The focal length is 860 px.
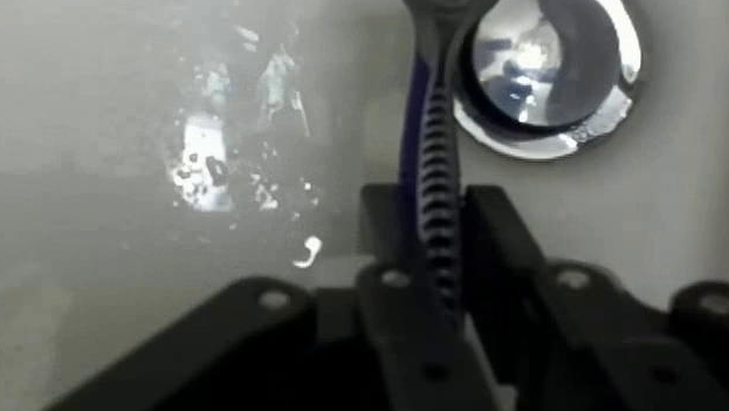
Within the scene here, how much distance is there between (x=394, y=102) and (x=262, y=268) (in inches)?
2.00

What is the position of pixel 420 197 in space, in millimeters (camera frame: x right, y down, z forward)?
(10, -2, 161)

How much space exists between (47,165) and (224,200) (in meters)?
0.04

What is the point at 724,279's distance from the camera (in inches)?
8.37

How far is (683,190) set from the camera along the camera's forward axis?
0.21 meters

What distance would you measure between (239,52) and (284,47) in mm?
11

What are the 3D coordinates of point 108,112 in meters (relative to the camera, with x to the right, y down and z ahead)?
(-0.062, -0.022, 0.200)

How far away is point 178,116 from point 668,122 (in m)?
0.12

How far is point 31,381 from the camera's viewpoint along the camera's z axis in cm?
19.6

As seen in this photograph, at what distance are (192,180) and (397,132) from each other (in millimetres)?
50

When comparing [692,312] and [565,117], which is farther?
[565,117]

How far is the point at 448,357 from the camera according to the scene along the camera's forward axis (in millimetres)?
105

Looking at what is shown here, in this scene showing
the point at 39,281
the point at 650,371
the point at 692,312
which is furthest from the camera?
the point at 39,281

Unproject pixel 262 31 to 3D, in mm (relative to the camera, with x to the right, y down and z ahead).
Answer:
(-25, -42, 204)

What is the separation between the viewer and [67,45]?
7.85 inches

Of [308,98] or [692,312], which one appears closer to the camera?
[692,312]

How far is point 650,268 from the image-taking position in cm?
21.2

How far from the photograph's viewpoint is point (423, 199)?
0.16 m

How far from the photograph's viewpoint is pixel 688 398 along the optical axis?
3.99 inches

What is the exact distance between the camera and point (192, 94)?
0.664 ft

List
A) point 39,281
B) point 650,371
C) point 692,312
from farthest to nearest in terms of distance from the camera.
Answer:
point 39,281 → point 692,312 → point 650,371

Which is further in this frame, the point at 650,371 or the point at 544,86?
the point at 544,86

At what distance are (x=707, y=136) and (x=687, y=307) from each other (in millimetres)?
94
